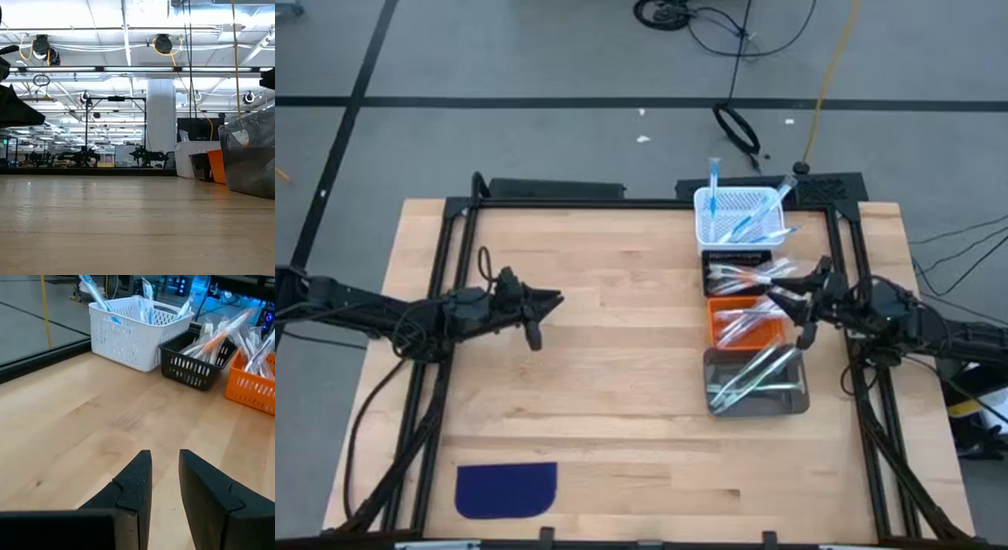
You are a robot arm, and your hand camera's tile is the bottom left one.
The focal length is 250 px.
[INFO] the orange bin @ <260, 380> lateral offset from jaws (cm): right: 16.4
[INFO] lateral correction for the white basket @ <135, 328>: left
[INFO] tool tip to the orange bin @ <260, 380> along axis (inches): 10.2
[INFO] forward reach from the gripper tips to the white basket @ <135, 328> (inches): 12.6
